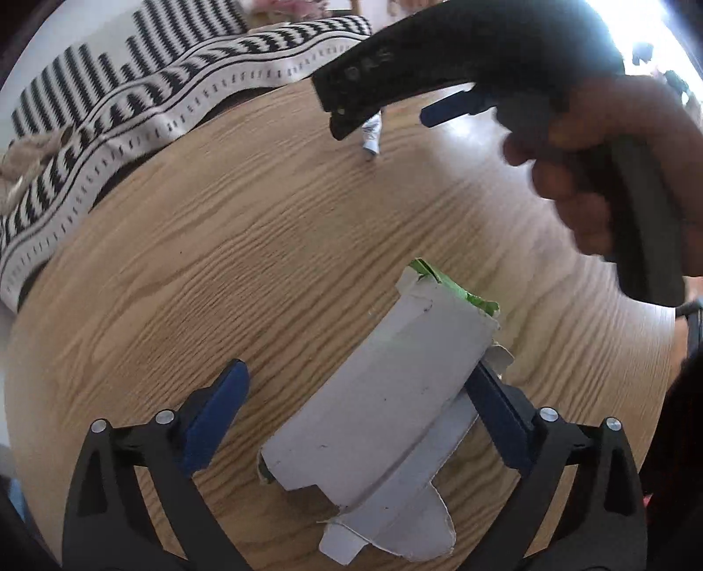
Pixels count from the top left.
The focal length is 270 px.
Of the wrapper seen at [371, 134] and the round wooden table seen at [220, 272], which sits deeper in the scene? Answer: The wrapper.
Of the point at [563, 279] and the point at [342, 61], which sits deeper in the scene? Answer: The point at [563, 279].
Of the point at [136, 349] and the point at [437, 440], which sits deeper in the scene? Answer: The point at [136, 349].
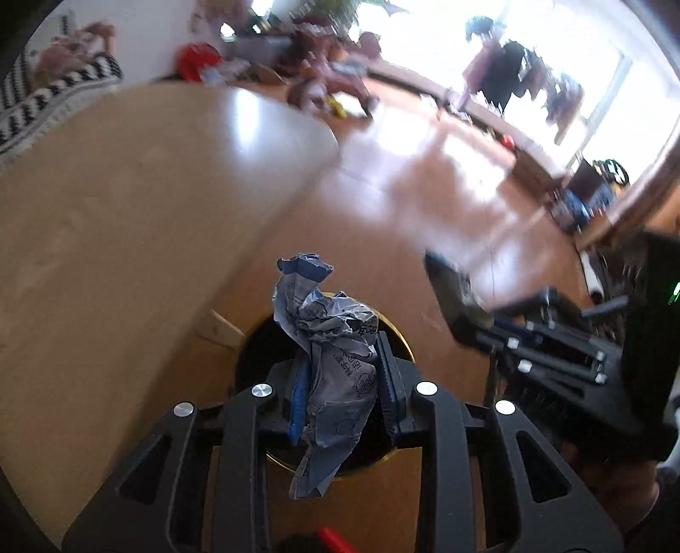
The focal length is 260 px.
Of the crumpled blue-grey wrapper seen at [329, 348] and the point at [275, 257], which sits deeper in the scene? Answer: The point at [275, 257].
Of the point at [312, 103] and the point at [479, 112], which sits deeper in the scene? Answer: The point at [479, 112].
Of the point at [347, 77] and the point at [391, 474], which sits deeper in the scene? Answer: The point at [347, 77].
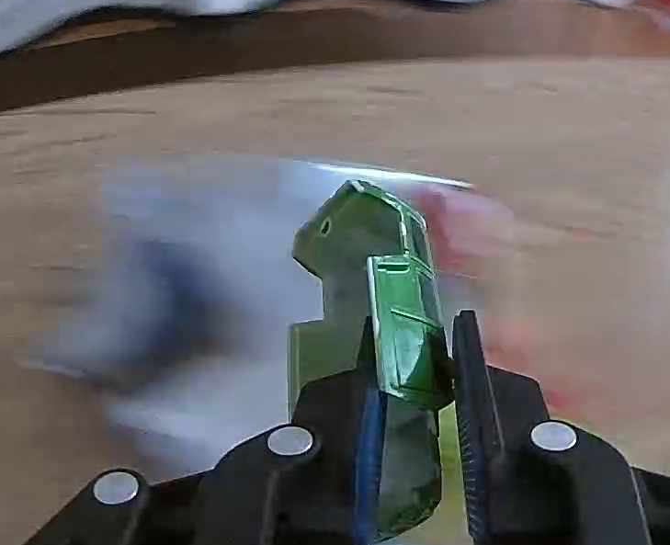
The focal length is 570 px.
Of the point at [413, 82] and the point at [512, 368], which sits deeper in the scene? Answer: The point at [413, 82].
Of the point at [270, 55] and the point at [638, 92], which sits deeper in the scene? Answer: The point at [270, 55].
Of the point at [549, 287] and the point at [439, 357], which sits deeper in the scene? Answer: The point at [549, 287].
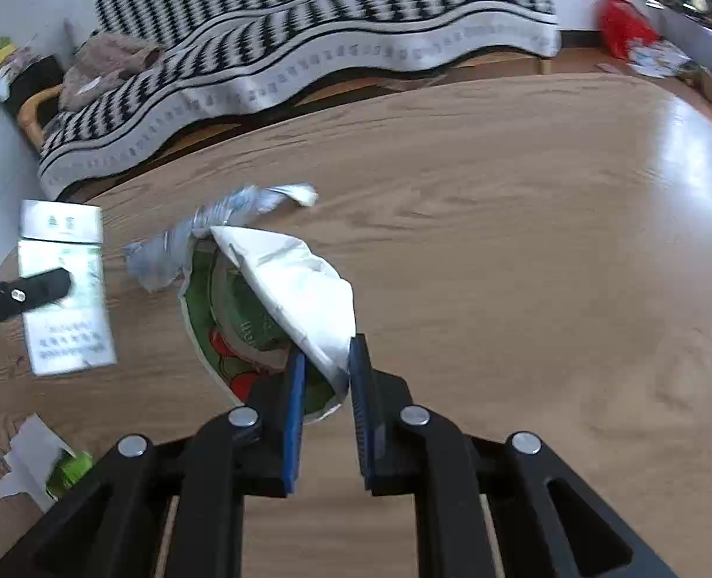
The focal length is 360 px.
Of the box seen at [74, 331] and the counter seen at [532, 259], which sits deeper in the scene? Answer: The counter.
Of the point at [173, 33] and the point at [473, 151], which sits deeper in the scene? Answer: The point at [173, 33].
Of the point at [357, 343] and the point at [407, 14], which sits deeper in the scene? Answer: The point at [407, 14].
